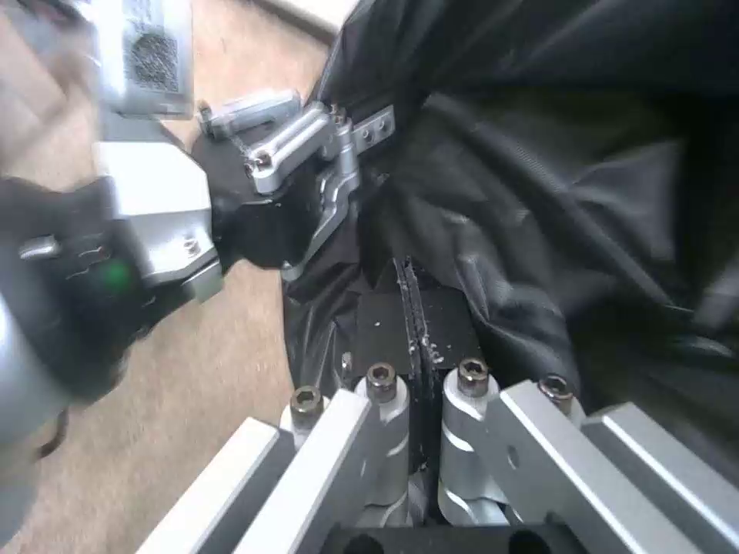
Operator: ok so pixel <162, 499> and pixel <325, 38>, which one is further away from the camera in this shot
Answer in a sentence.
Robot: Pixel <325, 38> is further away.
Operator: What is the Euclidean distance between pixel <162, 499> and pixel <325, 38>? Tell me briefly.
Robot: Just about 851 mm.
